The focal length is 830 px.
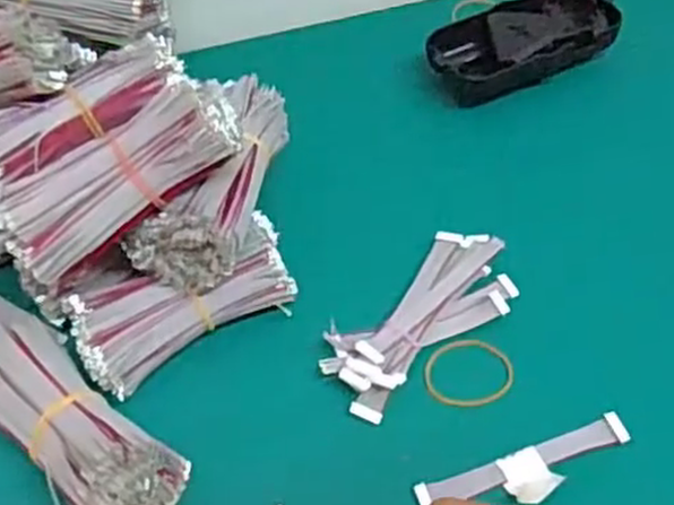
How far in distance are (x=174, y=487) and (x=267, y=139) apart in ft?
0.52

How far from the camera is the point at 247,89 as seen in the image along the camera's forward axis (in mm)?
398

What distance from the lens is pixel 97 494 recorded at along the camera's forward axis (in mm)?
313

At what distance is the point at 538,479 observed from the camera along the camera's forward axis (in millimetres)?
325

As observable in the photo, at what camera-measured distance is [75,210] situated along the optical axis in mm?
329

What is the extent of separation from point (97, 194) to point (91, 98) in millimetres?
54

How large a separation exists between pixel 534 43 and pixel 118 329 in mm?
278

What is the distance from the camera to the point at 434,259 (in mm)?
398

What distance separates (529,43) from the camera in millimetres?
469

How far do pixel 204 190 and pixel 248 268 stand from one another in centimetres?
4.2

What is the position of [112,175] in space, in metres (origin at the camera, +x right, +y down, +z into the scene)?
(-0.087, -0.030, 0.331)

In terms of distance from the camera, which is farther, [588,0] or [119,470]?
[588,0]

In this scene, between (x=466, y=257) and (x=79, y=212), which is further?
(x=466, y=257)

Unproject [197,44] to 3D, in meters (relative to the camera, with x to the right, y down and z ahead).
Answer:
(-0.086, -0.130, 0.525)

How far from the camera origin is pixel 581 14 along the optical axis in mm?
479

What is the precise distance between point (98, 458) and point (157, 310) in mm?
73

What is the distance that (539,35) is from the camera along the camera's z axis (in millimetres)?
474

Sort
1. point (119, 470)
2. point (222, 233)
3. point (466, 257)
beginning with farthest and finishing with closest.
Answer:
point (466, 257)
point (222, 233)
point (119, 470)

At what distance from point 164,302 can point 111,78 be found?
3.90 inches

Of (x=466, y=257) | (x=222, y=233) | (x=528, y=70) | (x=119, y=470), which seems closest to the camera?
(x=119, y=470)

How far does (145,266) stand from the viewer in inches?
14.28

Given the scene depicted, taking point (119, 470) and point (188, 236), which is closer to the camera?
point (119, 470)

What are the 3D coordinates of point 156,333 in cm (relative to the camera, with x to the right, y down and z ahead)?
(-7.7, 3.5, 36.4)
